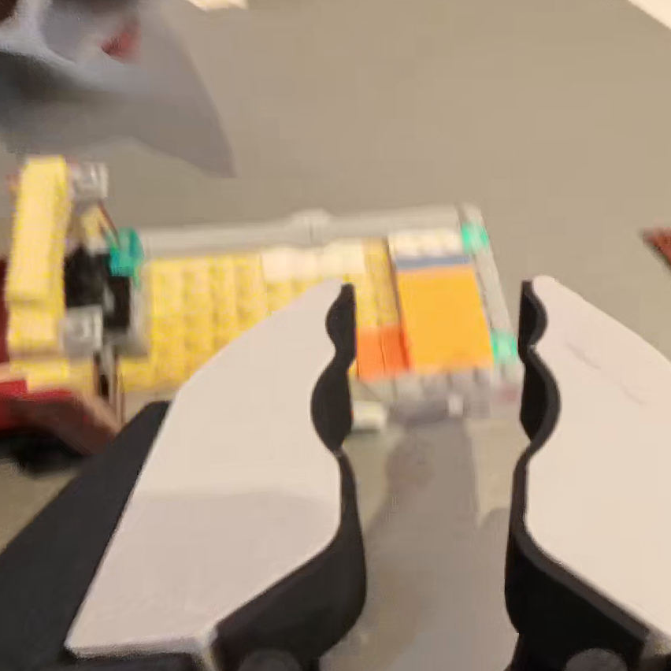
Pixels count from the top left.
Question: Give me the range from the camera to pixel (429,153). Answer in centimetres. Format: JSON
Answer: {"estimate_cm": 24.9}

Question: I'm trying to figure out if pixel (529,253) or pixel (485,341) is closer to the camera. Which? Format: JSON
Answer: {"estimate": "pixel (485,341)"}

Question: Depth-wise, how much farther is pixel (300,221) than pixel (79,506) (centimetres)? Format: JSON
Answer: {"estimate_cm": 12.0}

